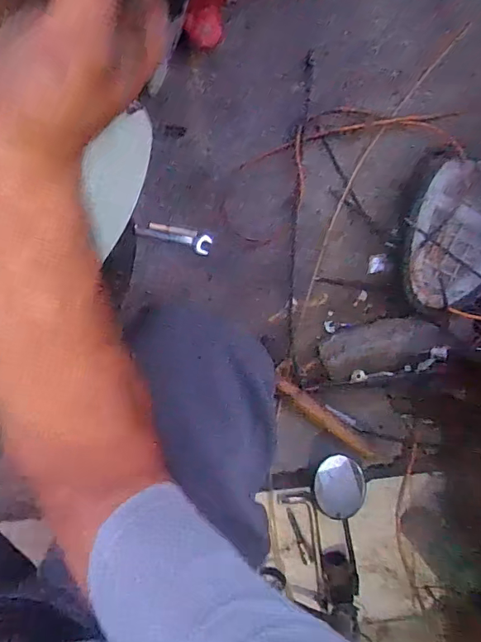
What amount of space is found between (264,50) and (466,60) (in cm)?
34.9

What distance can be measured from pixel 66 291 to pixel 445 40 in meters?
0.820

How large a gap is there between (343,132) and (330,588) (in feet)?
2.642

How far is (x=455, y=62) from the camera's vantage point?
2.655 ft

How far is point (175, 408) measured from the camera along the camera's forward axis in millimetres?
851

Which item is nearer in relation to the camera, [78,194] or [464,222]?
[78,194]

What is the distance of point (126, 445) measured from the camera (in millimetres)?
303

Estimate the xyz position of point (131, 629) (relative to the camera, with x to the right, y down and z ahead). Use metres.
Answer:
(-0.060, 0.170, 0.260)

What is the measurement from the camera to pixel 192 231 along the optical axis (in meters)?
0.836

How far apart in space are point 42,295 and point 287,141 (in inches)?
25.90

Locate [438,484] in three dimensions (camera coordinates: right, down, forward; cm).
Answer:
(33.1, 27.3, 78.5)

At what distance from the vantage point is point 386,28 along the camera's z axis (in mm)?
789

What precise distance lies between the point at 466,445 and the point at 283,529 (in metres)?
0.341

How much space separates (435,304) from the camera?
78.5cm

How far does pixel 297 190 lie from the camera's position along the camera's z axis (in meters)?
0.819

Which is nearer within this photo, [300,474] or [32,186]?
[32,186]

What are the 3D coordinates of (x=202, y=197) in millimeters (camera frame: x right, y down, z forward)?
(-67, -217, 825)

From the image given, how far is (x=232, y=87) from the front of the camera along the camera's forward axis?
0.784 m

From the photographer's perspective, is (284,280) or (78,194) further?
(284,280)

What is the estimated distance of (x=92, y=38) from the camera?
0.592 feet

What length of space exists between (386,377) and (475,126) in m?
0.459
